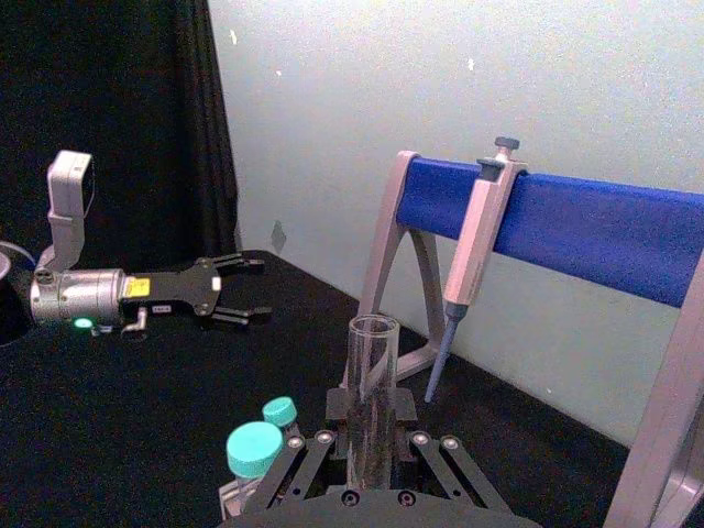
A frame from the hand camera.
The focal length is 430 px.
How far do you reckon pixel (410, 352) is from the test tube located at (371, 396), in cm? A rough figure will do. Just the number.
44
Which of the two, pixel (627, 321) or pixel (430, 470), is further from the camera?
pixel (627, 321)
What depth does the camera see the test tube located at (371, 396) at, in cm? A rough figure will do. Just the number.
14
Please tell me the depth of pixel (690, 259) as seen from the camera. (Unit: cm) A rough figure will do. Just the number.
25
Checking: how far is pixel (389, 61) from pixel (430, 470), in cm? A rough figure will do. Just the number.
55
